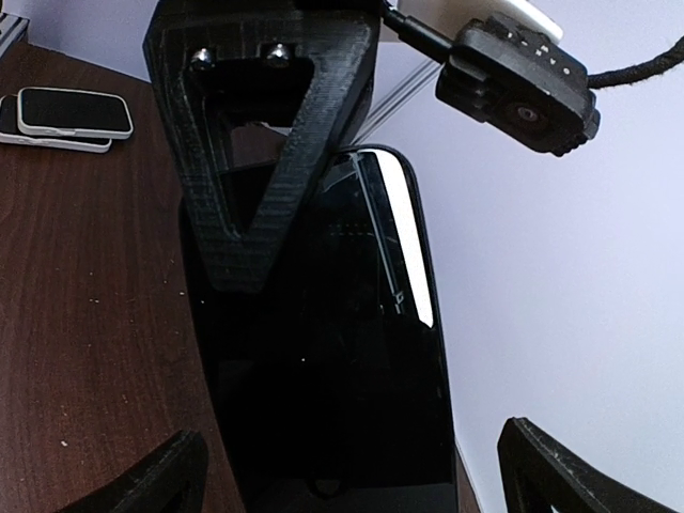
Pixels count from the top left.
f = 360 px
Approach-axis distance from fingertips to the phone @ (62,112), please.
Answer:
about 11.0 inches
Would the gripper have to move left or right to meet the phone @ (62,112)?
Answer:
left
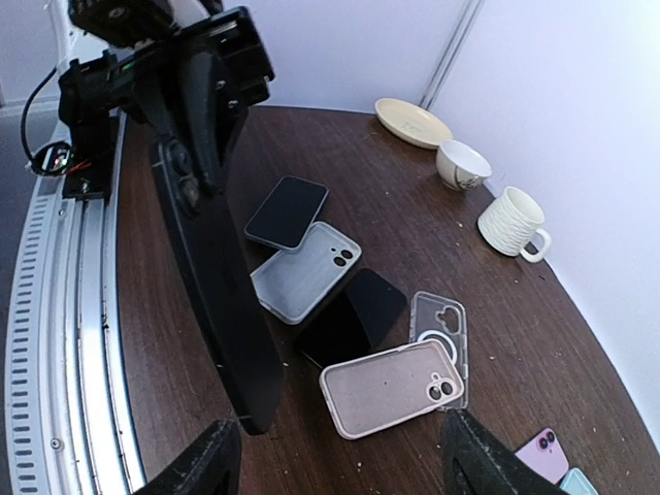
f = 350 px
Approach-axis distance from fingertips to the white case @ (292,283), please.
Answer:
about 11.0 inches
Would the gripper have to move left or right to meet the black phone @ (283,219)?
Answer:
left
